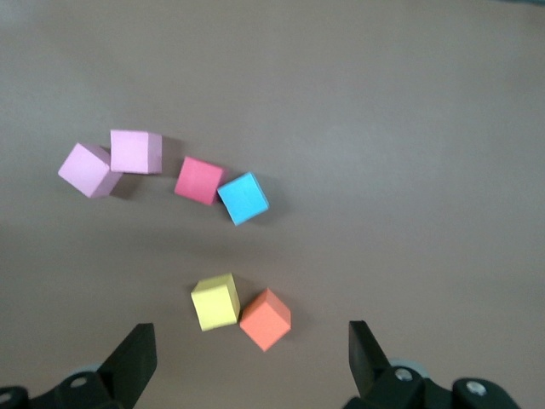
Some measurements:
distance from camera to the orange block at (266, 321)? Reply in plain English.
Answer:
The picture puts the orange block at (266, 321) at a depth of 52.3 centimeters.
How wide does the yellow block at (215, 296) measure? Reply in plain English.
Answer:
Side to side, the width of the yellow block at (215, 296) is about 7.2 centimeters.
Grasp planning: width of the blue block at (244, 200)? Reply in plain English.
Answer:
To fit around the blue block at (244, 200), the fingers should spread 6.1 centimeters.
